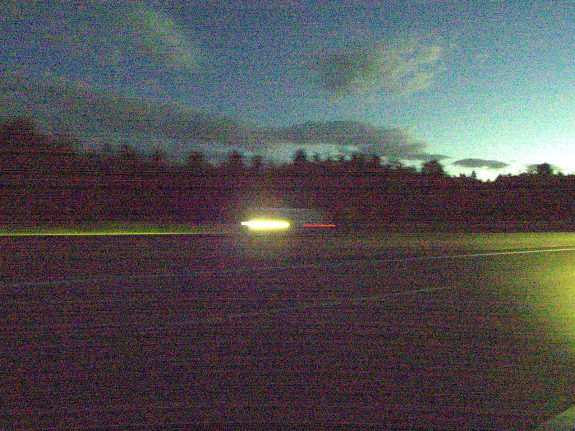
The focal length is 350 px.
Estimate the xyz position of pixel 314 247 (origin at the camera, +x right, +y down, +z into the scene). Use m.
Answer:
(0.91, 1.07, 12.20)

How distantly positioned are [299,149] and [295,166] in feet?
37.8

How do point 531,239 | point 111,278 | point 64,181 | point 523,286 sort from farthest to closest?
1. point 64,181
2. point 531,239
3. point 523,286
4. point 111,278

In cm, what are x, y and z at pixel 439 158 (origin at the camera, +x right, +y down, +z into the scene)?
(3408, -1228, 8141)

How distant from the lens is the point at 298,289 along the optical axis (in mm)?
6982

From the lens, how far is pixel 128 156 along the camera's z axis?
5515 cm

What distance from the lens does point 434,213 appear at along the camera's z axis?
2517 inches

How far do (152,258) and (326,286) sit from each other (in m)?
4.76

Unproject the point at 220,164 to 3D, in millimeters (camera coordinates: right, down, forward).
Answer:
(-13400, -9700, 69532)

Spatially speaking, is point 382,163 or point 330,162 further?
point 382,163

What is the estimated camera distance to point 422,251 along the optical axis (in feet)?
49.3

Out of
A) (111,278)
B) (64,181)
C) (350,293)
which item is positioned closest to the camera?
(350,293)

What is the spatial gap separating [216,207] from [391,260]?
144 ft

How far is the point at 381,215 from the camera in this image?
191 feet

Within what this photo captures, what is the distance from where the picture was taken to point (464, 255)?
14194 mm

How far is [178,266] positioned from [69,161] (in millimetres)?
46871

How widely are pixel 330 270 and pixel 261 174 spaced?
53541 mm

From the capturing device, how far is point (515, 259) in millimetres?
13402

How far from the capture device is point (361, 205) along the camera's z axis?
171 ft

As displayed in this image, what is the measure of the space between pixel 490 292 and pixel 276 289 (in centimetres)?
430

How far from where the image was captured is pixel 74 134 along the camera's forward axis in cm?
4562
